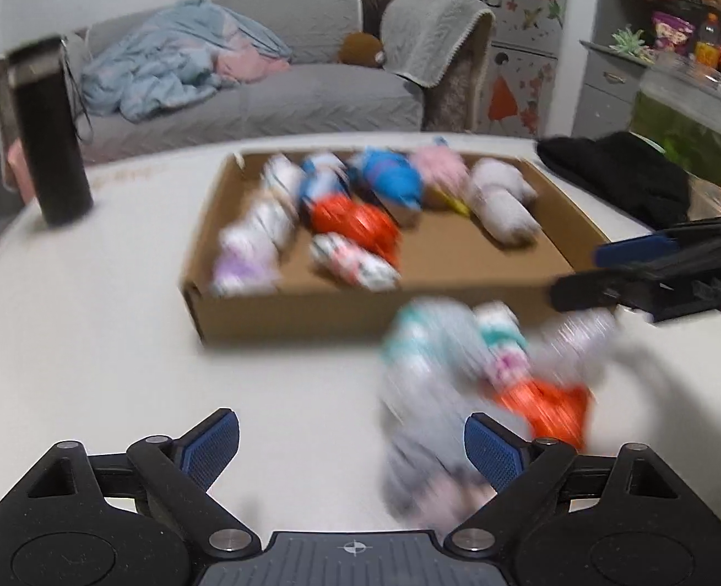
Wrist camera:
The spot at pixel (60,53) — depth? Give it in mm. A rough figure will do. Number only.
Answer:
294
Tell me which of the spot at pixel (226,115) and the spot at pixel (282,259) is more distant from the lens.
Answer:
spot at pixel (226,115)
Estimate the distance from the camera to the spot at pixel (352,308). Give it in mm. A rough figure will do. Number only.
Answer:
251
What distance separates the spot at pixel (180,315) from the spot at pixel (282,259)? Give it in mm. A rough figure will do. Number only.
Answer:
93
